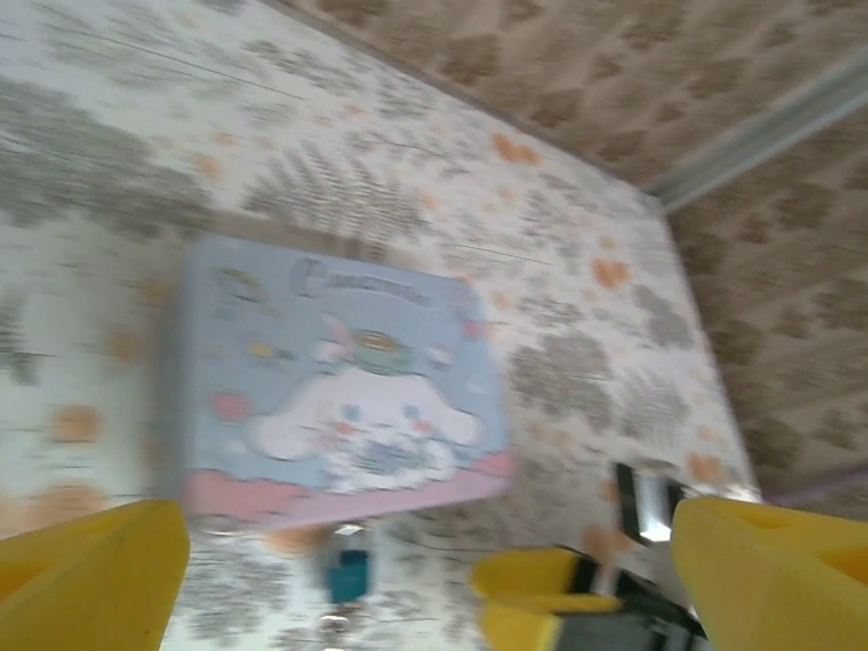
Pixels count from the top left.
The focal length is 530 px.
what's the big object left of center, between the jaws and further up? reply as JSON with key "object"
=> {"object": "light blue and pink box with a white cartoon character on the lid"}
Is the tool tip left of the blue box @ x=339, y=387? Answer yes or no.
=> no
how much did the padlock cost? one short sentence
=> I can't tell the padlock's price from a photo.
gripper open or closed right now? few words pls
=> Open, jaws apart
